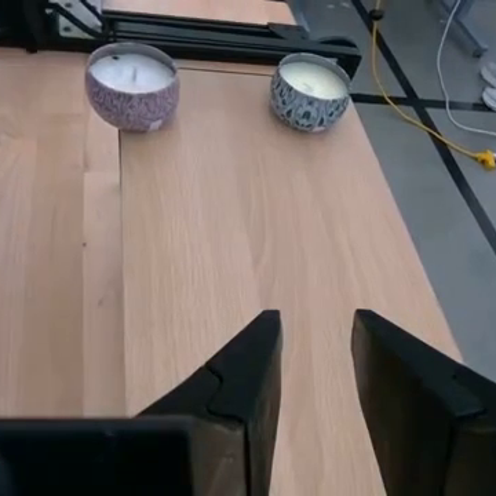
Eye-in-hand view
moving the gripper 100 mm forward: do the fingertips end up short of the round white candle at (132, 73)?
Yes.
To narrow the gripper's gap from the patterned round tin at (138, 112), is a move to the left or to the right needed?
left
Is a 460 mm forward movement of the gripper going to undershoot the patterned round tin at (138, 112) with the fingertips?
No.
